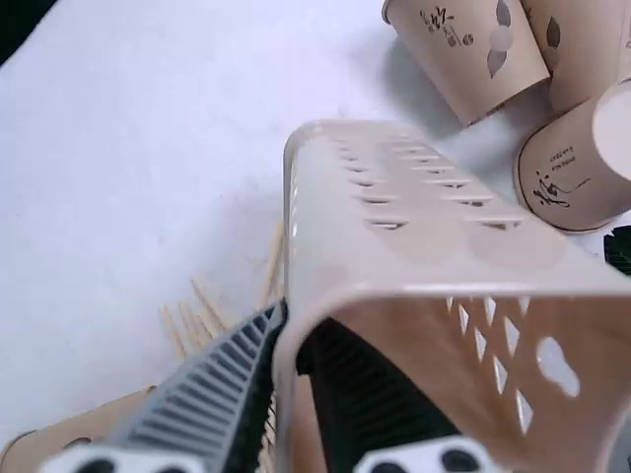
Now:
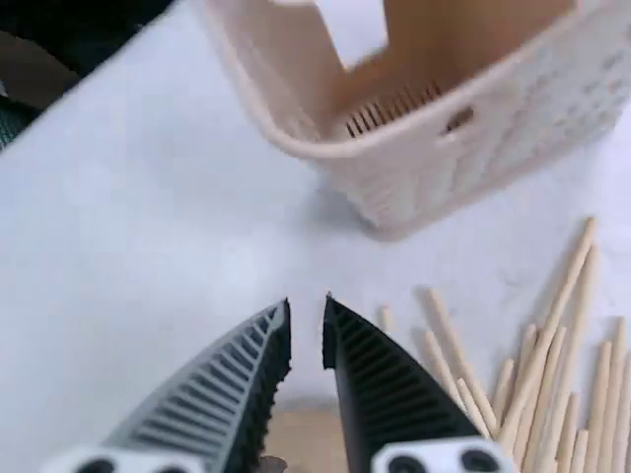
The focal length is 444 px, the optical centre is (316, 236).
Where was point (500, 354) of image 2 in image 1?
hidden
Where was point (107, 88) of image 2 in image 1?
out of view
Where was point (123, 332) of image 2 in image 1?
out of view
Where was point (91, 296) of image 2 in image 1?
out of view
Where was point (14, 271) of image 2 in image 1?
out of view
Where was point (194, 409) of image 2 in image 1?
on the gripper
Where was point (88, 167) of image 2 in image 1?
out of view
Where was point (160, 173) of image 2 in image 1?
out of view
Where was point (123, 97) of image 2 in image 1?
out of view
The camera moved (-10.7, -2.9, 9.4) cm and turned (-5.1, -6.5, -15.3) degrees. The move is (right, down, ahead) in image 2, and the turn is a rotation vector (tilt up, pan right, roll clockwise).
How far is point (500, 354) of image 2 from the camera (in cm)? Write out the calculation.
Same point in image 1: hidden, so can't triangulate
Depth ≈ 22.4 cm
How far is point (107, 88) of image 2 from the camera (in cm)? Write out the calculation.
Same point in image 1: out of view, so can't triangulate
Depth ≈ 29.0 cm
